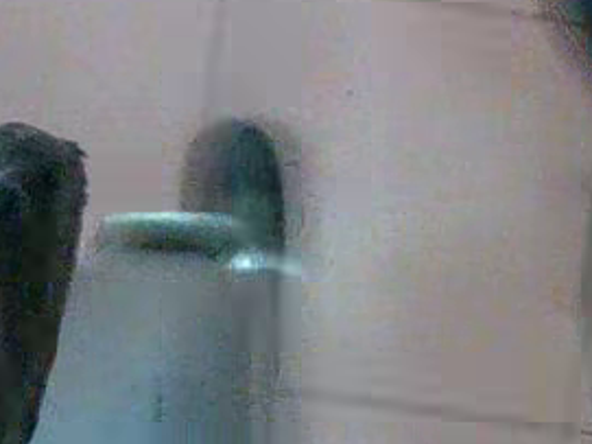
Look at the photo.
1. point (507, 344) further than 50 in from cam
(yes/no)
No
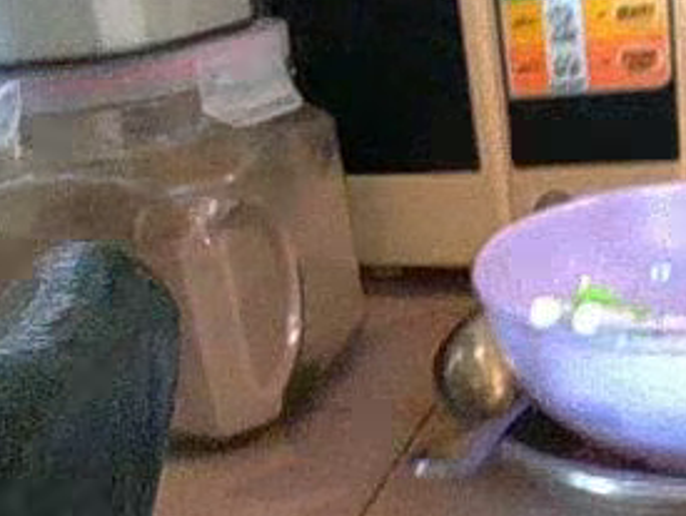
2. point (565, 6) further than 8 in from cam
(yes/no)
Yes
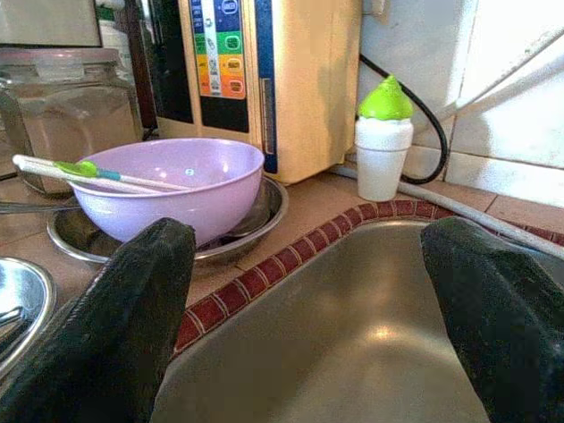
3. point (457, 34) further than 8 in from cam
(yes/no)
Yes
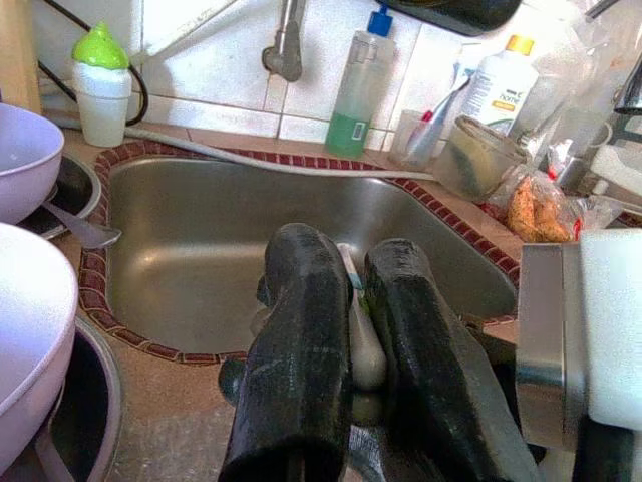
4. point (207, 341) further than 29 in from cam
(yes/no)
No
